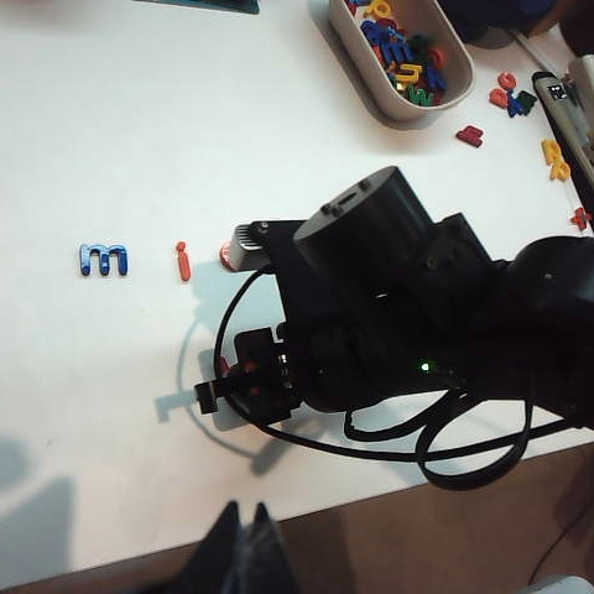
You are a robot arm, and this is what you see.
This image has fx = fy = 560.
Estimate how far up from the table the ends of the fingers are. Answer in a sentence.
The drop is 12.8 inches.
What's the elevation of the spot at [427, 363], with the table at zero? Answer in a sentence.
It's 8.2 inches up.
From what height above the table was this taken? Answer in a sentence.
The camera is at 16.7 inches.
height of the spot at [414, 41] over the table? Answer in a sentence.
Its height is 1.1 inches.
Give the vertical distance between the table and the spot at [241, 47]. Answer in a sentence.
It's 0.0 inches up.
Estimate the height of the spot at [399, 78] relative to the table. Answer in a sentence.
Its height is 0.8 inches.
